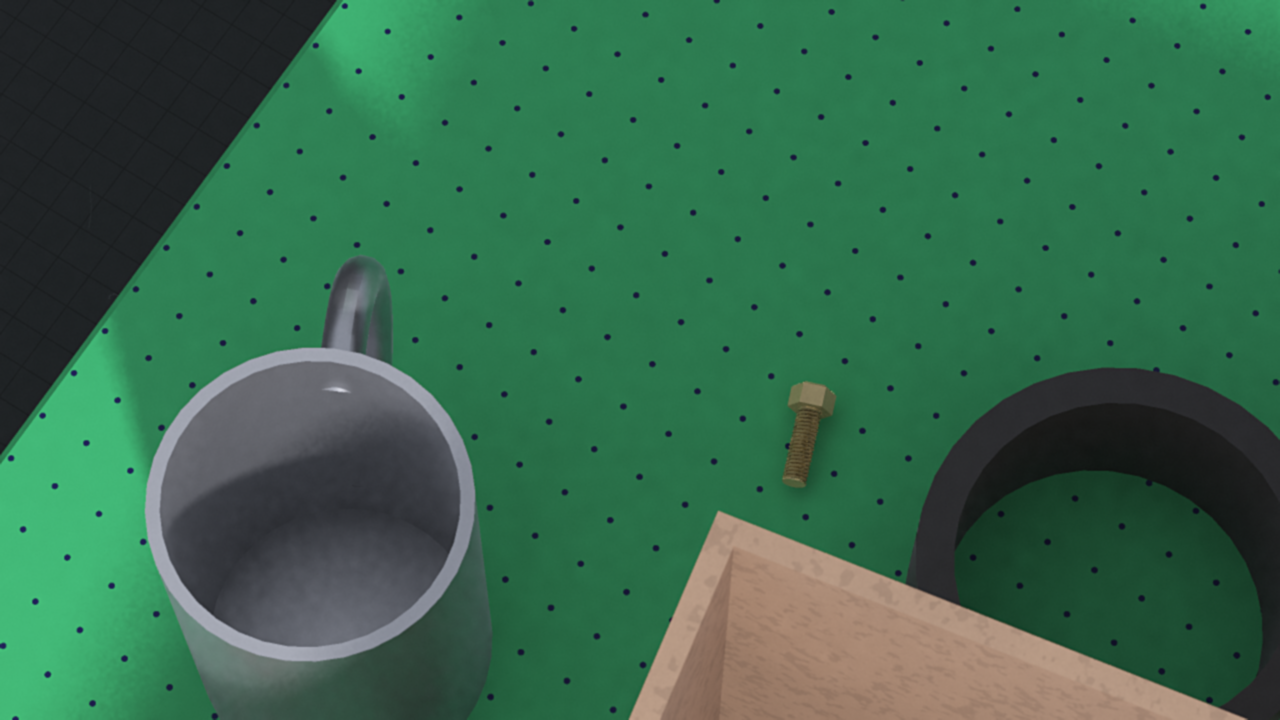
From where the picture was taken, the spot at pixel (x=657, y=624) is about 89.0 cm away.
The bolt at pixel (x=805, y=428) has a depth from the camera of 90.0 cm.
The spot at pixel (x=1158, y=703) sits 65.7 cm from the camera.
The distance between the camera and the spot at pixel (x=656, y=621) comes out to 89.0 cm.
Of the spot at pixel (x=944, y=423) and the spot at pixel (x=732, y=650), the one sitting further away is the spot at pixel (x=944, y=423).
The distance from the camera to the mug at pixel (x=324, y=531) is 89.3 cm.
